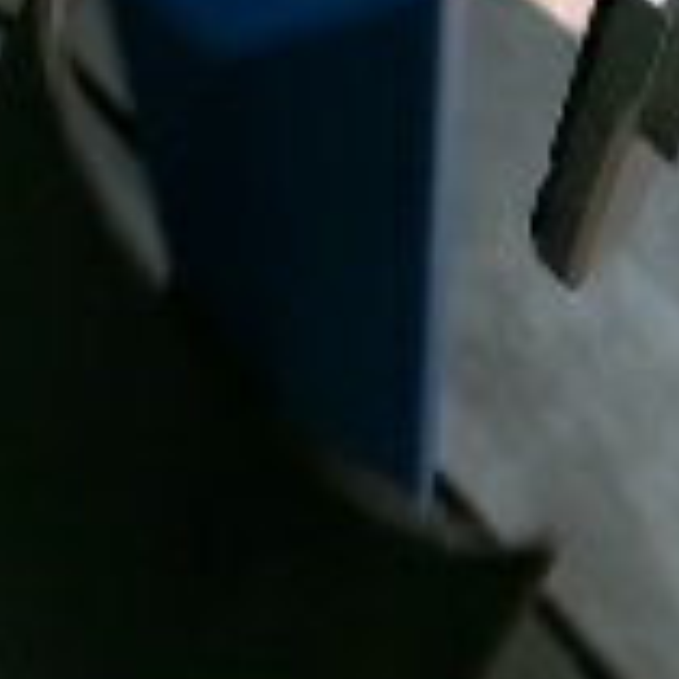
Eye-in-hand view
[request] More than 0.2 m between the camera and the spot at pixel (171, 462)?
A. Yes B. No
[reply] B
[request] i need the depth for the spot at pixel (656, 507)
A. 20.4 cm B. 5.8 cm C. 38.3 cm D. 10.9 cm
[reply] C
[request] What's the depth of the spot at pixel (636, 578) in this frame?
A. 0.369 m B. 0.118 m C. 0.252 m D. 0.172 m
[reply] A
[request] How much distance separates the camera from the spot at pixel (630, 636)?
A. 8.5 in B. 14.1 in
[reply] B
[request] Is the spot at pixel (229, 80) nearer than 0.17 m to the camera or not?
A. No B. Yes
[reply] B
